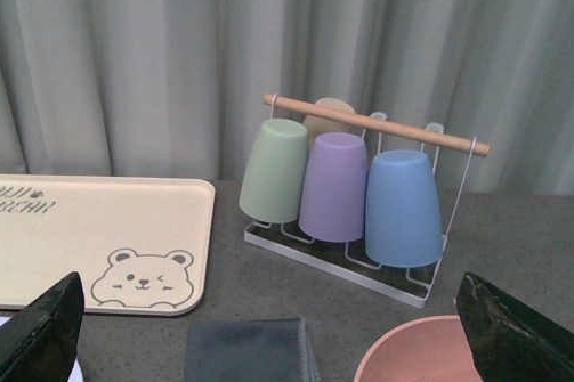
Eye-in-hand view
fingers -> the pink bowl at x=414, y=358: lateral, vertical, depth? In cm, please.
Answer: Right 14.6 cm, down 23.7 cm, forward 17.1 cm
